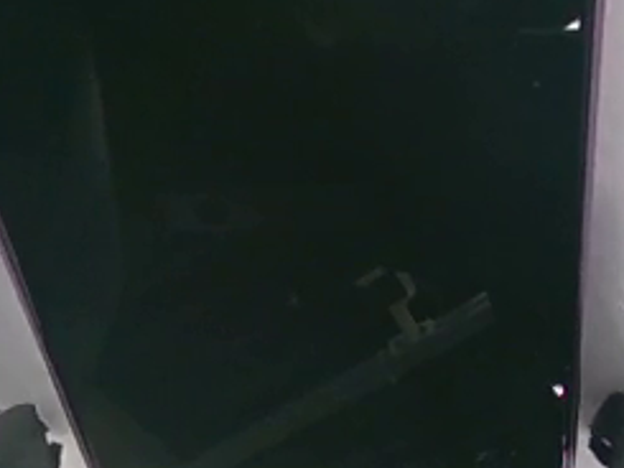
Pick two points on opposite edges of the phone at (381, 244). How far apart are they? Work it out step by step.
Real size ≈ 6.8 cm
Opposite edges: (20, 277), (583, 227)
Apparent size = sqrt((583 - 20)^2 + (277 - 227)^2) = 565 px
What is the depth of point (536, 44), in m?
0.10
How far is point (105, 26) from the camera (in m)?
0.10
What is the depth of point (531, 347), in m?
0.13
